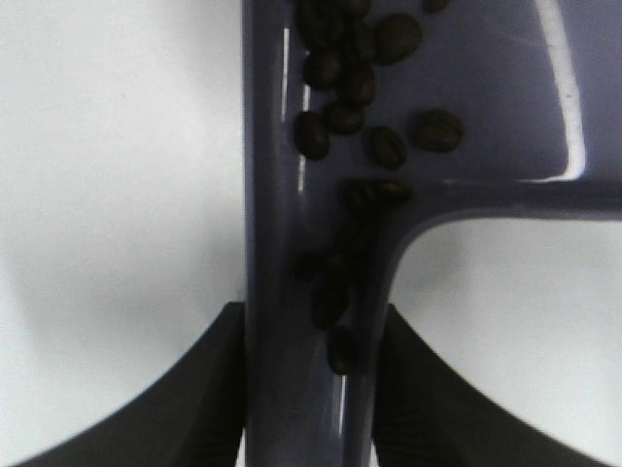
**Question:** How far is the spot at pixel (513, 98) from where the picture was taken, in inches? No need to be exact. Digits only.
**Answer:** 4

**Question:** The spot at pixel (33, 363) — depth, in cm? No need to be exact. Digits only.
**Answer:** 13

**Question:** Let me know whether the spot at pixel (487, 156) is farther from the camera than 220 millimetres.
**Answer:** no

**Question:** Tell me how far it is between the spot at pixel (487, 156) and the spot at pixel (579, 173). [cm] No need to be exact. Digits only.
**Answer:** 2

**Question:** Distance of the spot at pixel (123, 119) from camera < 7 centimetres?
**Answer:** no

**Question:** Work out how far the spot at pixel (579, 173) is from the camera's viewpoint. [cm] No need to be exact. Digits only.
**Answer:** 12

